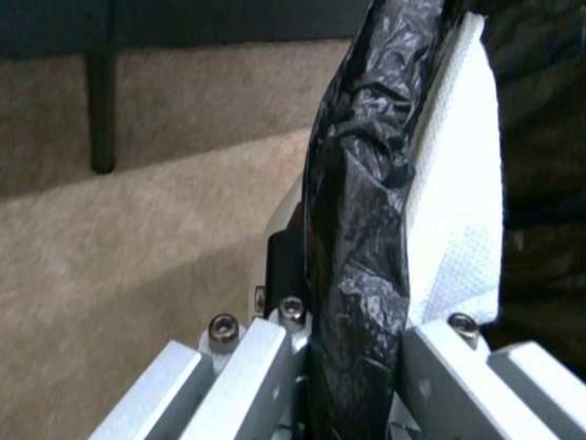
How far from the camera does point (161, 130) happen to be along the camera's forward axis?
1.487 ft

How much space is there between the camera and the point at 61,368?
0.33m

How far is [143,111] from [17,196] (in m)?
0.16

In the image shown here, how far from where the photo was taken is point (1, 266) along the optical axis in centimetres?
33.1

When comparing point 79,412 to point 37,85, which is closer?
point 79,412

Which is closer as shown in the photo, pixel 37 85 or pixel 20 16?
pixel 20 16

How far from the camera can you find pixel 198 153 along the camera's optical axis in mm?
471

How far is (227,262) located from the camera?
1.474 ft

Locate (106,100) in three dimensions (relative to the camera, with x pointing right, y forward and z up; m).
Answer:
(-0.174, 0.312, 0.084)

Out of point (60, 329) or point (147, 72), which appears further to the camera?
point (147, 72)

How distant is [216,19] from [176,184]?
21.5cm

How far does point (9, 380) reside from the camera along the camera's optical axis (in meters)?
0.31

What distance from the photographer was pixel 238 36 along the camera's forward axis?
293 millimetres

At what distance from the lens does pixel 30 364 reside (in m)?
0.32

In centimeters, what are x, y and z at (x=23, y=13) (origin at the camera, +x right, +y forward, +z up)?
(-16.0, 19.6, 9.2)

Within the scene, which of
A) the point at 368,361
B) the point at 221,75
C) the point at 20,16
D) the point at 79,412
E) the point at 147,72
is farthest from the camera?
the point at 221,75

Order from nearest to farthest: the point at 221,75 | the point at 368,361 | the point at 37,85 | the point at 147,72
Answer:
1. the point at 368,361
2. the point at 37,85
3. the point at 147,72
4. the point at 221,75

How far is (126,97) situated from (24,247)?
18.2 cm

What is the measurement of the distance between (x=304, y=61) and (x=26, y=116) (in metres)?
0.43

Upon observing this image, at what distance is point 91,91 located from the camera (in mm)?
309

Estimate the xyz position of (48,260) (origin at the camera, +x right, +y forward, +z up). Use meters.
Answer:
(-0.260, 0.352, -0.032)

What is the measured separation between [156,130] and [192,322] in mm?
197
